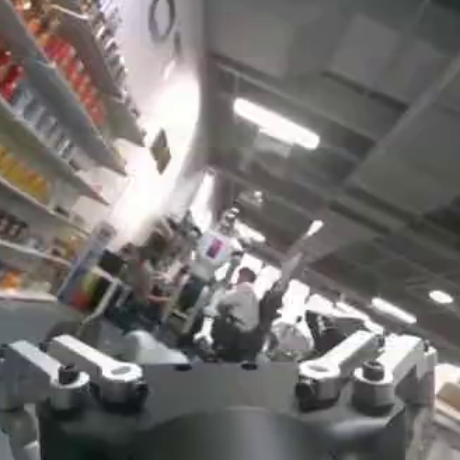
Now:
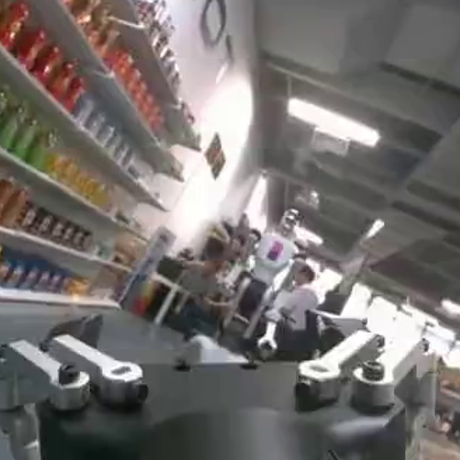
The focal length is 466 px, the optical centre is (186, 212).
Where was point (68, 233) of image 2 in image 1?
[2, 225]
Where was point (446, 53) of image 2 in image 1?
[382, 65]
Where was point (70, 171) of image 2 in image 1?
[6, 161]
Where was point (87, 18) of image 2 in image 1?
[27, 5]
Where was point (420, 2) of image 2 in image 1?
[359, 14]
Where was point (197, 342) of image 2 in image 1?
[133, 338]
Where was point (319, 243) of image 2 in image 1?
[261, 241]
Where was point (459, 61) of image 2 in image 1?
[393, 73]
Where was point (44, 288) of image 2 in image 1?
out of view
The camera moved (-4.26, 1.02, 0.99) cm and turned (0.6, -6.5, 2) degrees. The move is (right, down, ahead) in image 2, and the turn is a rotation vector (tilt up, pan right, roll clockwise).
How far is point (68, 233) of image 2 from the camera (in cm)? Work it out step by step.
Same point in image 1: (2, 225)
Lens distortion: small
Without the rotation = (2, 225) rotated by (-0.6, 6.5, -2) degrees = (61, 235)
Parallax in x = 61 - 68 = -7 px, too small to triangulate
Depth ≈ 301.3 cm
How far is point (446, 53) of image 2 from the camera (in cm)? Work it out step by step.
Same point in image 1: (382, 65)
Lens distortion: small
Without the rotation = (382, 65) rotated by (-0.6, 6.5, -2) degrees = (441, 54)
Parallax in x = 441 - 446 = -5 px, too small to triangulate
Depth ≈ 379.7 cm
